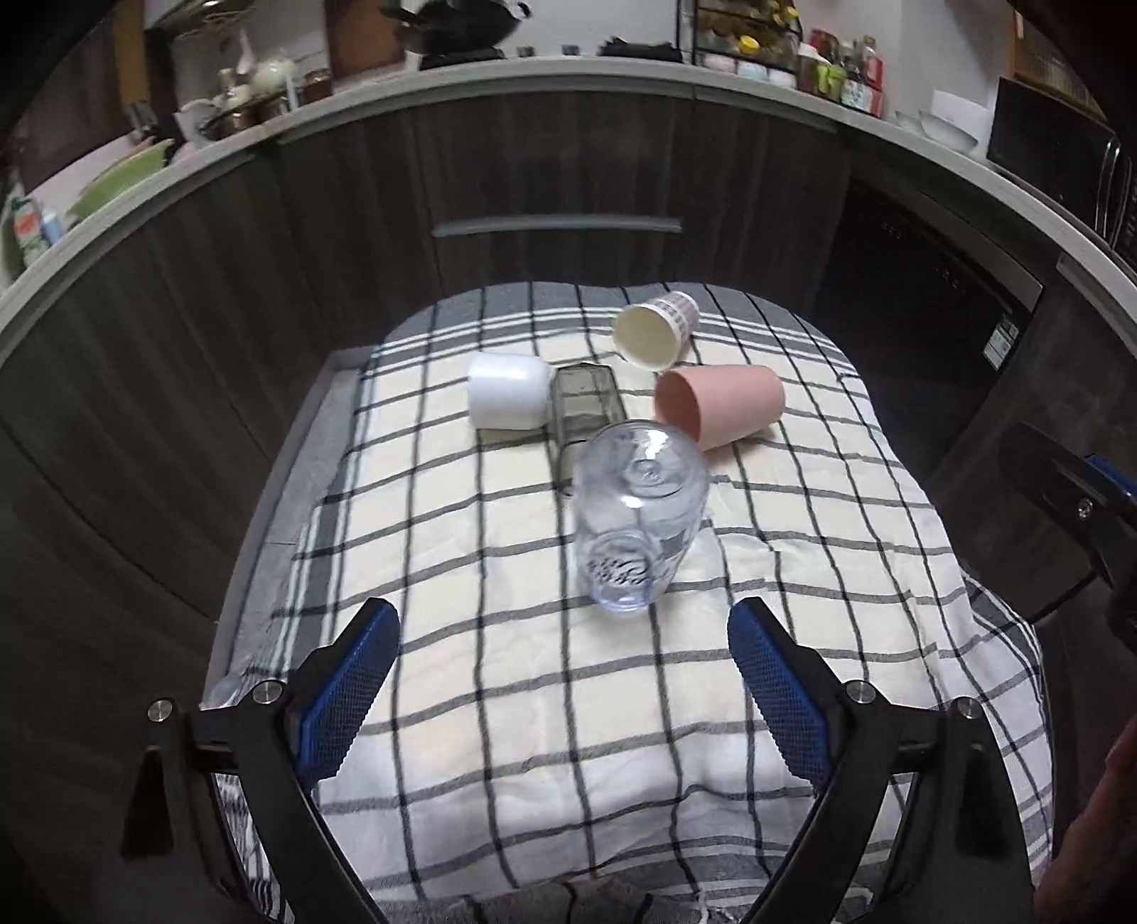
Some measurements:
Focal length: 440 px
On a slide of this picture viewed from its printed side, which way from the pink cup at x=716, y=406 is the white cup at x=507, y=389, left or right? left
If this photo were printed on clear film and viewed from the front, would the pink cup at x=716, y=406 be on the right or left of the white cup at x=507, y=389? right
